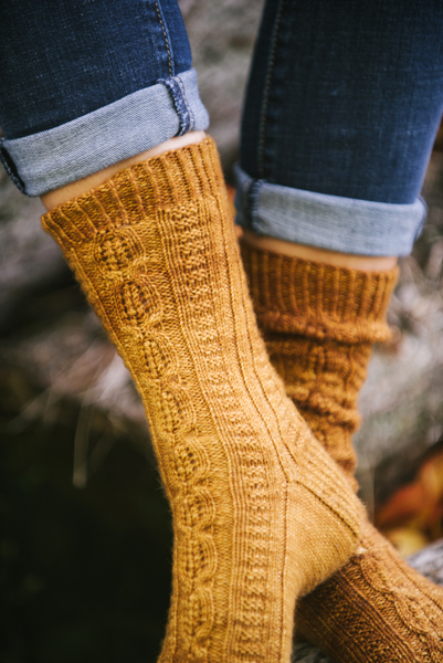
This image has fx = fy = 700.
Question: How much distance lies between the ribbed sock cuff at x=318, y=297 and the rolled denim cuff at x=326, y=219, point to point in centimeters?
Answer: Approx. 5.3 centimetres.

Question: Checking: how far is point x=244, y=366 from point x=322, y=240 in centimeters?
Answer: Approx. 10.3 centimetres.

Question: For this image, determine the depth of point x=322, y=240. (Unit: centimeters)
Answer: Approx. 46.9 centimetres.

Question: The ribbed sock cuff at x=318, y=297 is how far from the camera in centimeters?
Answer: Approx. 48.0 centimetres.

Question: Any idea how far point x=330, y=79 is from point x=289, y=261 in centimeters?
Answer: Approx. 12.1 centimetres.

